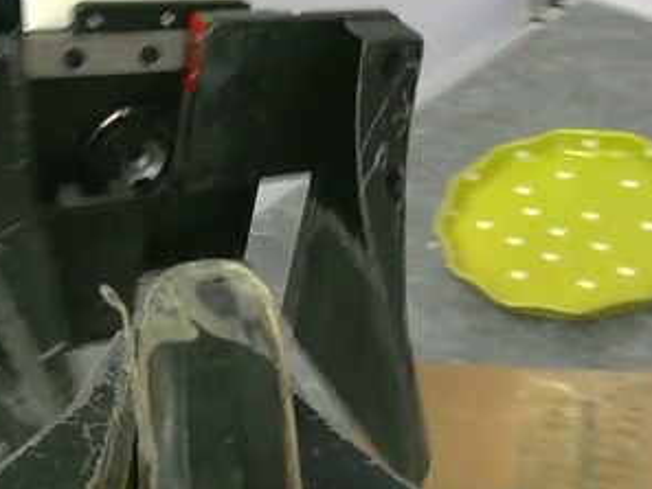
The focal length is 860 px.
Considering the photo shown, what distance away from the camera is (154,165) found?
23.3 cm

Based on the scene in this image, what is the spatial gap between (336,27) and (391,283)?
7.1cm

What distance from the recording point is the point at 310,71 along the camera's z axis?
0.238 metres

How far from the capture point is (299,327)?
10.62 inches

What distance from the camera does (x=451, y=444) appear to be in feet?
1.225

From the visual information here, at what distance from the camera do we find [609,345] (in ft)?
2.014

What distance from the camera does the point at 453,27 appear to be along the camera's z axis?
3.057 ft

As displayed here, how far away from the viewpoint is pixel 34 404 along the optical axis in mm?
189

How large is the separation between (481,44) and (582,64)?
140 millimetres

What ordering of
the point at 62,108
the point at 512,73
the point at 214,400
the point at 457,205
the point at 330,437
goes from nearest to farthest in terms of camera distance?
the point at 214,400, the point at 330,437, the point at 62,108, the point at 457,205, the point at 512,73

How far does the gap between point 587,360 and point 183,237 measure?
0.420 meters

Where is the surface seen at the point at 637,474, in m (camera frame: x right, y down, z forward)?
(0.117, 0.087, 0.344)

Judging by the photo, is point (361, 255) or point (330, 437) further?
point (361, 255)

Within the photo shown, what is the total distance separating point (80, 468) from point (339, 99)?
170 millimetres

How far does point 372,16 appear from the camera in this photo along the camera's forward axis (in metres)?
0.241

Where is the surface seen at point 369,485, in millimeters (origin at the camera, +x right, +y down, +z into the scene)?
(4, 24, 86)

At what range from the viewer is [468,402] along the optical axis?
38.5 centimetres

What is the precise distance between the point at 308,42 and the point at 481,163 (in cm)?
52.0

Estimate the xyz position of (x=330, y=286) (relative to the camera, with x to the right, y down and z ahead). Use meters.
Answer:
(0.001, 0.012, 0.253)

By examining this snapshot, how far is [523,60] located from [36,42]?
72.8cm

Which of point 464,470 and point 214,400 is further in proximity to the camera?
point 464,470

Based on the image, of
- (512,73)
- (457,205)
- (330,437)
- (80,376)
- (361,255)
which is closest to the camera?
(330,437)

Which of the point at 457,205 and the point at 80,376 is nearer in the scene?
the point at 80,376
